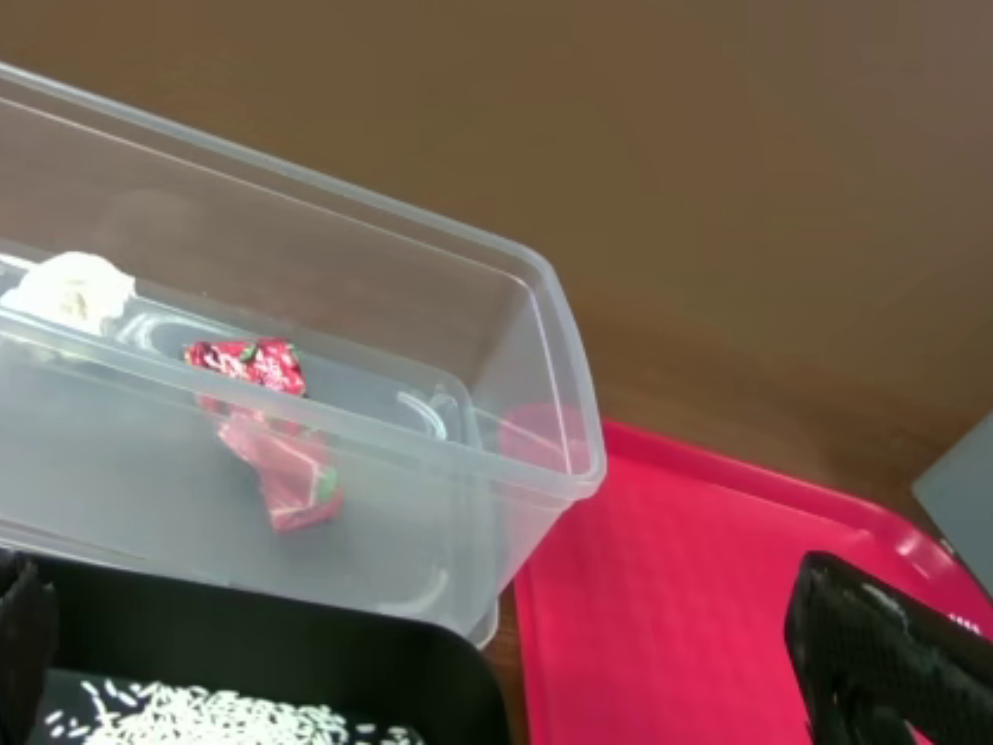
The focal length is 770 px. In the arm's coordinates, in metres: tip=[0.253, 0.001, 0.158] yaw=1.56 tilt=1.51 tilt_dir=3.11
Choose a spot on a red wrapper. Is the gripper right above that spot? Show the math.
Red wrapper: pixel (273, 444)
Spot straight below the gripper: below the picture
Gap right in the picture ≈ -0.017 m
Gap up in the picture ≈ 0.122 m
Picture right, in the arm's axes = (cos(yaw), sin(yaw)) = (cos(1.56), sin(1.56)) = (0.011, 1.000)
Picture up, in the arm's axes = (-sin(yaw), cos(yaw)) = (-1.000, 0.011)
Move = gap right · picture right + gap up · picture up = -0.017 · (0.011, 1.000) + 0.122 · (-1.000, 0.011) = (-0.122, -0.016) m
Goal = tip + move = (0.253, 0.001) + (-0.122, -0.016) = (0.131, -0.015) m
Distance to move = √((-0.122)² + (-0.016)²) = 0.123 m
Lined up (within 0.02 m)? 0.123 ≥ 0.02, so no
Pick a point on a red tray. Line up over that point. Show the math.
Red tray: pixel (652, 582)
Spot straight below the gripper: below the picture
Gap right in the picture ≈ 0.180 m
Gap up in the picture ≈ 0.196 m
Picture right, in the arm's axes = (cos(yaw), sin(yaw)) = (cos(1.56), sin(1.56)) = (0.011, 1.000)
Picture up, in the arm's axes = (-sin(yaw), cos(yaw)) = (-1.000, 0.011)
Move = gap right · picture right + gap up · picture up = 0.180 · (0.011, 1.000) + 0.196 · (-1.000, 0.011) = (-0.194, 0.182) m
Goal = tip + move = (0.253, 0.001) + (-0.194, 0.182) = (0.059, 0.183) m
Distance to move = √((-0.194)² + 0.182²) = 0.266 m
Lined up before moving (within 0.02 m)? 0.266 ≥ 0.02, so no
